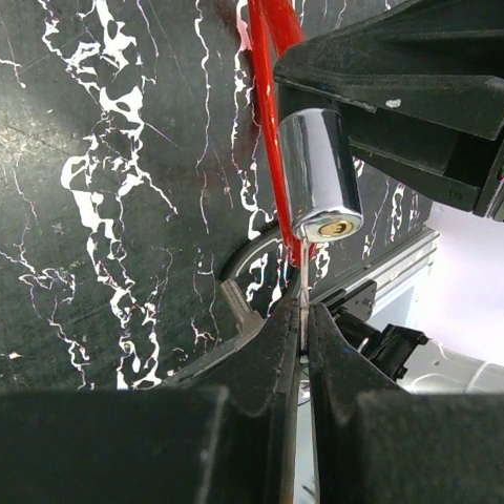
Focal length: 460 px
Need the shiny lock barrel located at x=319, y=168's length. [inches] A rough figure will do. Answer in JSON.
=> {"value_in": 2}
width of the shiny lock barrel located at x=319, y=168 in inches? A rough figure will do. Answer in JSON.
=> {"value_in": 1}
